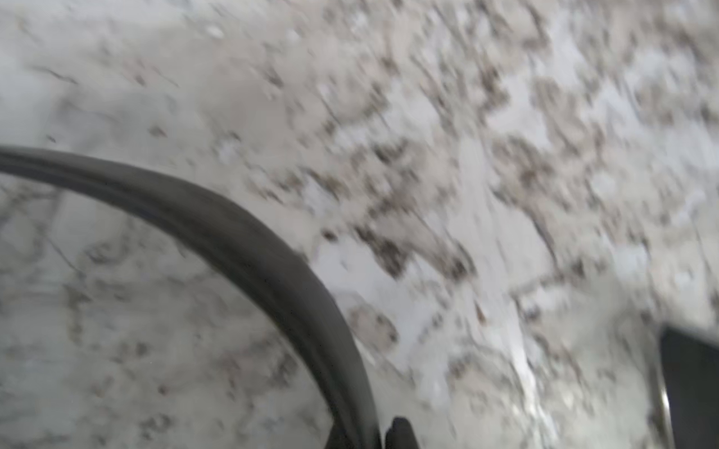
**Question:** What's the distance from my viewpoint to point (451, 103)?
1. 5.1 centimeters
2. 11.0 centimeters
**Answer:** 2.

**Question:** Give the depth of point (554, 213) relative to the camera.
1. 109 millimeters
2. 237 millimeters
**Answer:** 1.

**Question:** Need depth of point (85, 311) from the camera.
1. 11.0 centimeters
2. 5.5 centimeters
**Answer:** 1.

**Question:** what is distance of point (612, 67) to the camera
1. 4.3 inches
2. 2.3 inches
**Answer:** 1.

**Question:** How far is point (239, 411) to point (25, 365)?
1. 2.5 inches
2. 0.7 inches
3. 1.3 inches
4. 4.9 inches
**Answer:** 1.

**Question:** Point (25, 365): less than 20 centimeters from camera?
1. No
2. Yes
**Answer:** 2.

